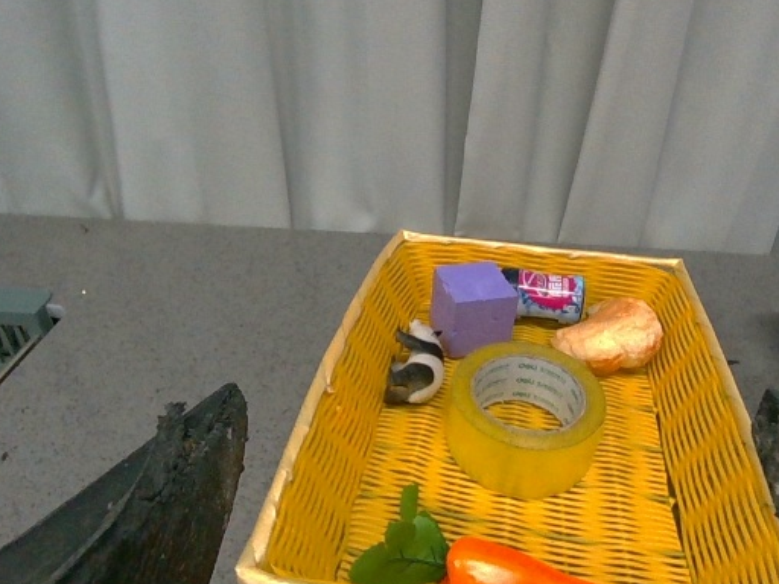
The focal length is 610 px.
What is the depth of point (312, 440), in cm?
37.3
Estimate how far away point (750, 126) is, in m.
0.655
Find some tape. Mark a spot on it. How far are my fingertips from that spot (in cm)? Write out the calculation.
Where the fingertips would meet: pixel (500, 406), depth: about 10.2 cm
Tape: pixel (522, 463), depth: about 39.6 cm
Forward = object depth - fingertip depth = 39.6 - 10.2 = 29.4 cm
Right of the fingertips: about 4.4 cm
Down from the fingertips: about 9.1 cm
Distance = sqrt(forward^2 + right^2 + down^2) = sqrt(29.4^2 + 4.4^2 + 9.1^2) = 31.1 cm
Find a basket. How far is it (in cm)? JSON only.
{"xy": [671, 523], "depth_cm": 40.4}
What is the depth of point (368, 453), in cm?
43.7
